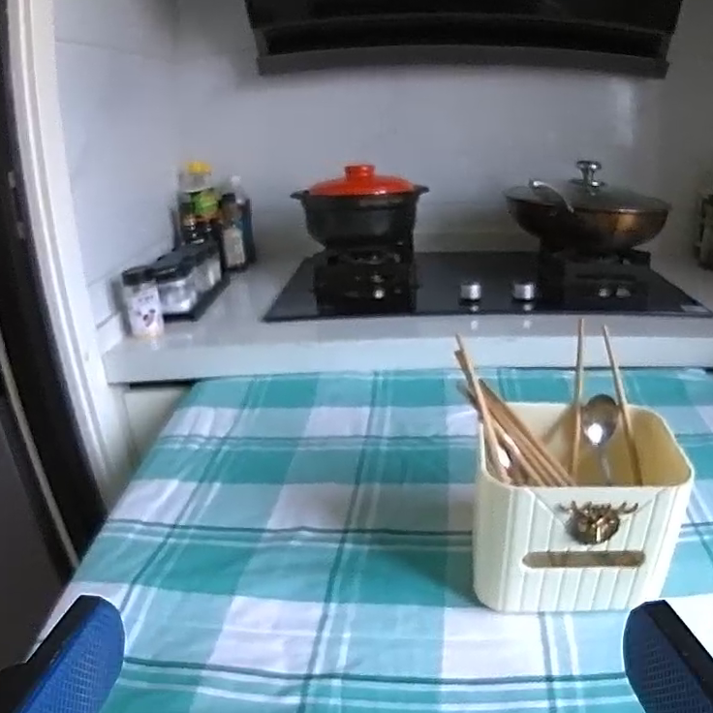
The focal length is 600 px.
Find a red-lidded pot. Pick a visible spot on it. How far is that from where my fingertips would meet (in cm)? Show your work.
Where the fingertips would meet: at (368, 589), depth ≈ 13.1 cm
Red-lidded pot: at (356, 209), depth ≈ 98.2 cm
Forward = object depth - fingertip depth = 98.2 - 13.1 = 85.1 cm
Right of the fingertips ≈ -2.4 cm
Down from the fingertips ≈ -41.9 cm
Distance = √(forward² + right² + down²) = √(85.1² + (-2.4)² + (-41.9)²) = 94.9 cm
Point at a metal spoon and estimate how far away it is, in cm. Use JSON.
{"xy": [598, 418], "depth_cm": 49.1}
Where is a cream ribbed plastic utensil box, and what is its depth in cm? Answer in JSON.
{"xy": [528, 563], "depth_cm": 43.4}
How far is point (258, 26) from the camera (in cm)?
97.5
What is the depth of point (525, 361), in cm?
84.6
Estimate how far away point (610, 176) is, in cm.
121.5
